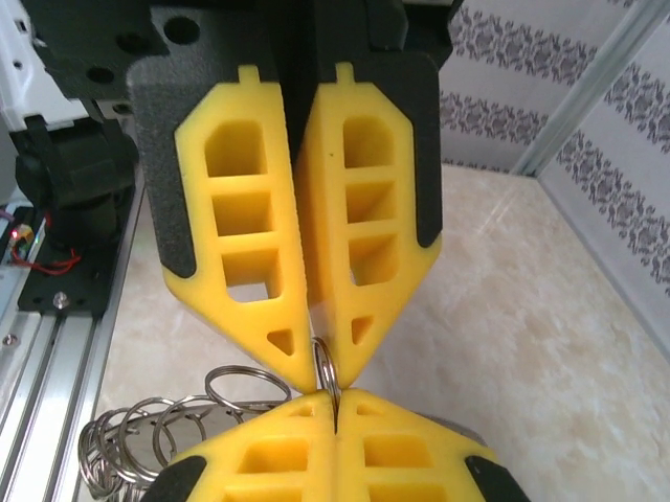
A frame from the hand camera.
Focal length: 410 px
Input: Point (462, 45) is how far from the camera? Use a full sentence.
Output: Point (462, 45) lies at roughly 0.665 m from the camera.
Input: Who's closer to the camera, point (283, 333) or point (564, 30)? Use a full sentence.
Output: Point (283, 333) and point (564, 30) differ in depth, and the closer of them is point (283, 333).
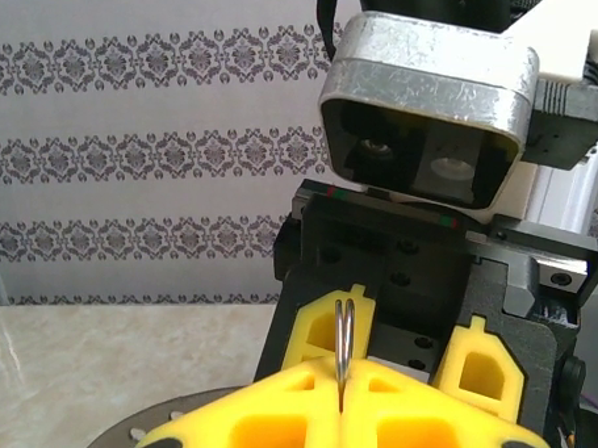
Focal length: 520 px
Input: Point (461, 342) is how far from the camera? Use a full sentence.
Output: Point (461, 342) lies at roughly 0.132 m from the camera.
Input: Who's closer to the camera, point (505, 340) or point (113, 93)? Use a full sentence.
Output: Point (505, 340) and point (113, 93) differ in depth, and the closer of them is point (505, 340).
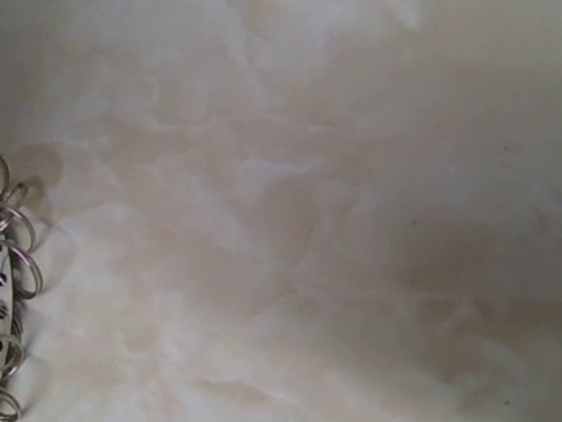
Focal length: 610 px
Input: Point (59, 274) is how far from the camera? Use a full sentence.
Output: Point (59, 274) lies at roughly 0.205 m from the camera.
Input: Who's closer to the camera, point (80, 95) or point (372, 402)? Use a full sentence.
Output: Point (80, 95) and point (372, 402) differ in depth, and the closer of them is point (372, 402).
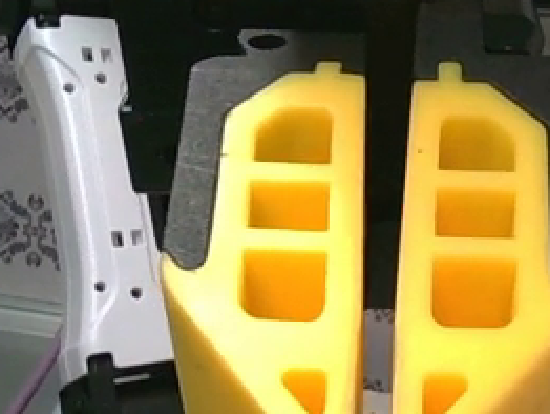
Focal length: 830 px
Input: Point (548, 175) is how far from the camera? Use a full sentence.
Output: Point (548, 175) lies at roughly 0.109 m from the camera.
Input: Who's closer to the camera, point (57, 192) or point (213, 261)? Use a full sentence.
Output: Point (57, 192) and point (213, 261) differ in depth, and the closer of them is point (213, 261).
